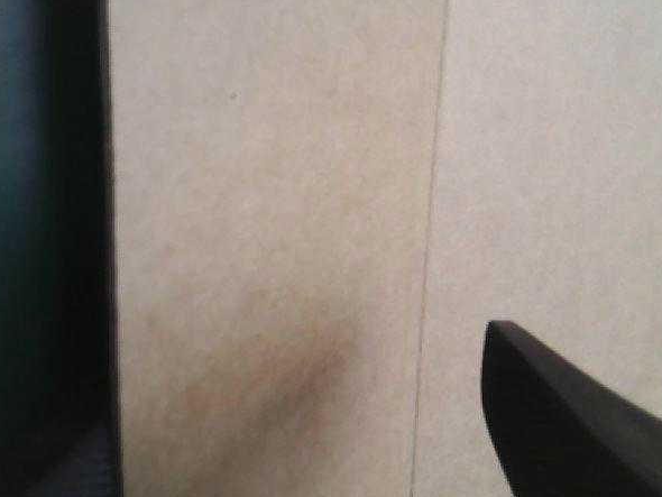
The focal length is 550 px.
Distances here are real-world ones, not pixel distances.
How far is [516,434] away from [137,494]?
6.7 cm

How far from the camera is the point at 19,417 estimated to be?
105 millimetres

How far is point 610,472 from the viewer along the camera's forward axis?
7.2 centimetres

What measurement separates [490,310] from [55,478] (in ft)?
0.445

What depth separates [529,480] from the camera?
100mm

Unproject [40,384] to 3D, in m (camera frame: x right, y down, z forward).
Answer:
(-0.054, 0.025, 0.106)

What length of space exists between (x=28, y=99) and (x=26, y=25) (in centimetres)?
1.2

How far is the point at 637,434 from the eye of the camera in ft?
0.251

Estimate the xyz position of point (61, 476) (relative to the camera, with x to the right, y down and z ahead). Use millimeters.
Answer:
(-33, 28, 70)

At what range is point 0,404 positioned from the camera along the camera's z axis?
10.3cm

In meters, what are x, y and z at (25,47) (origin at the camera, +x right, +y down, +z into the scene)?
(-0.051, -0.033, 0.091)

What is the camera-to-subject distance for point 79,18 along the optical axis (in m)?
0.093

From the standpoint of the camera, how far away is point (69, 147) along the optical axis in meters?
0.098

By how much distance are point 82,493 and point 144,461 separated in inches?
0.86

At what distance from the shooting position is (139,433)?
3.79 inches

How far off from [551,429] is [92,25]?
3.99 inches

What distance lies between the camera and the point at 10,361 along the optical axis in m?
0.102
